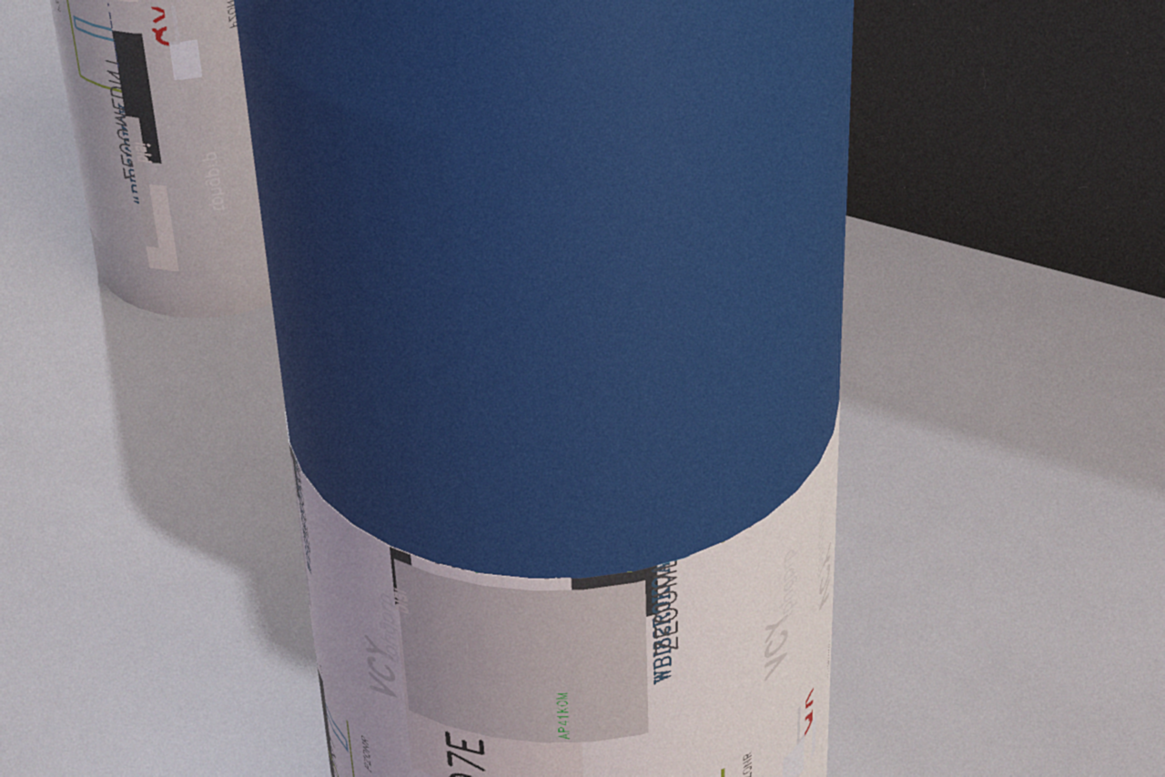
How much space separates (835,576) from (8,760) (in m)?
0.190

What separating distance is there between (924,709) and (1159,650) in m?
0.056

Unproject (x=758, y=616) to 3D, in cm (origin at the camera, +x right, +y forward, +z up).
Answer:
(2.7, 42.2, -3.5)

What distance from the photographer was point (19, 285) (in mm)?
727

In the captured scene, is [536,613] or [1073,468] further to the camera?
[1073,468]

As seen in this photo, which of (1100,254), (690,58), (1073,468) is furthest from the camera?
(1100,254)

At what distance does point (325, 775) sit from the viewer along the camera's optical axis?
58.4 centimetres

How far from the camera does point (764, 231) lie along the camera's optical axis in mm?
377

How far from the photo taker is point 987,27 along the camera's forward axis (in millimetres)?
685

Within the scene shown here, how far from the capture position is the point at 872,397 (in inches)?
26.73

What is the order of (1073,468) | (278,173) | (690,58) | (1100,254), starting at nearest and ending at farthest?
1. (690,58)
2. (278,173)
3. (1073,468)
4. (1100,254)

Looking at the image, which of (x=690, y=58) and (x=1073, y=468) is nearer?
(x=690, y=58)

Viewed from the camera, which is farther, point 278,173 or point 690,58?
point 278,173

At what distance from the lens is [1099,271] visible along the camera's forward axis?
2.335 feet

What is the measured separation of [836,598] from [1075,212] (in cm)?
14.2

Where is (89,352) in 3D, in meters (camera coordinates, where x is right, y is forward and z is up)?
(-0.127, 0.703, 0.009)

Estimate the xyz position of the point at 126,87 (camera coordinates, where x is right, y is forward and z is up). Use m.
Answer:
(-0.112, 0.671, 0.074)

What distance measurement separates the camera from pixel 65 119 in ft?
2.593

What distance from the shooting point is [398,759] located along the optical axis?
1.441ft

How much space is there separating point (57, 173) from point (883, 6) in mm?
238

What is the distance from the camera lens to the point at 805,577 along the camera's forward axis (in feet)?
1.410

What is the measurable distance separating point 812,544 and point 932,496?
226 millimetres
